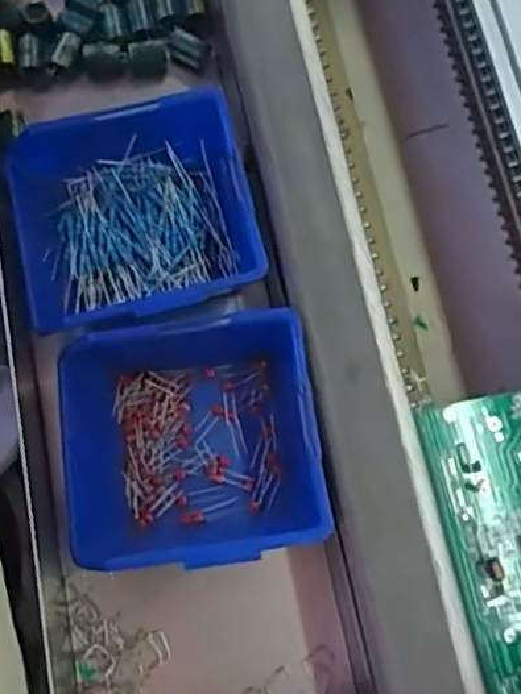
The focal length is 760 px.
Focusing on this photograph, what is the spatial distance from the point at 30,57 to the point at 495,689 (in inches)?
18.07

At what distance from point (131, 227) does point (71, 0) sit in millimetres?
175

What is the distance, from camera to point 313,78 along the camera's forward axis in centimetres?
43.9

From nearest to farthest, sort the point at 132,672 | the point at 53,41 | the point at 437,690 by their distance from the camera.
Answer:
1. the point at 437,690
2. the point at 132,672
3. the point at 53,41

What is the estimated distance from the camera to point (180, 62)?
49.8 centimetres

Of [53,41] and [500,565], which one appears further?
[53,41]

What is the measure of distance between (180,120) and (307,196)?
8.8cm

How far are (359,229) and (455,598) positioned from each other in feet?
0.65

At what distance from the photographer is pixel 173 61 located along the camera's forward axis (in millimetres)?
498

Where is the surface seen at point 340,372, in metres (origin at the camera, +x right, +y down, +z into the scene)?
(0.042, 0.013, 0.398)

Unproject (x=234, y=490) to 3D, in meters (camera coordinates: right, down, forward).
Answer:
(-0.015, 0.082, 0.441)

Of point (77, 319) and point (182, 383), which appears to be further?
point (182, 383)

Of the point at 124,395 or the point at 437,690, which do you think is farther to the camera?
the point at 124,395

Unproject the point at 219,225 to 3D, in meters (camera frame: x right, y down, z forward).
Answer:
(-0.025, -0.074, 0.459)

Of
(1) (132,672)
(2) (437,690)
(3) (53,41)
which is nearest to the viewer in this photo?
(2) (437,690)

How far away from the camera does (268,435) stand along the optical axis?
449mm

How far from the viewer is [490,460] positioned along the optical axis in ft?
1.34

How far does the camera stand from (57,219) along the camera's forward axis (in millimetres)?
446

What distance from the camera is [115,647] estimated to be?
0.42m

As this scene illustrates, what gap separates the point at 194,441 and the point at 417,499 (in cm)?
13.2

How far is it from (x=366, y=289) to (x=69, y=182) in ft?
0.63

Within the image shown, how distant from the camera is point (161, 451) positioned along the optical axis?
44.3cm

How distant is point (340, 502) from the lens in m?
0.38
